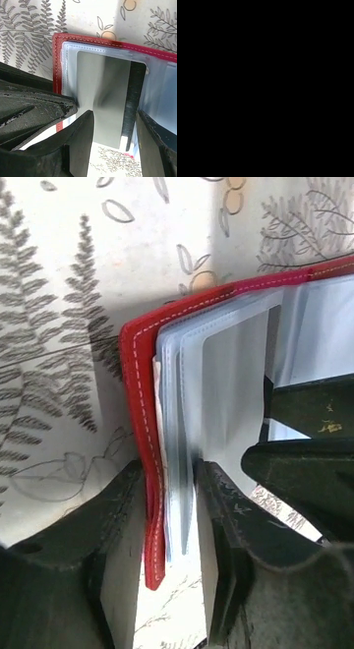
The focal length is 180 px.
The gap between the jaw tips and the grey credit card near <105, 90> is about 0.021 meters.
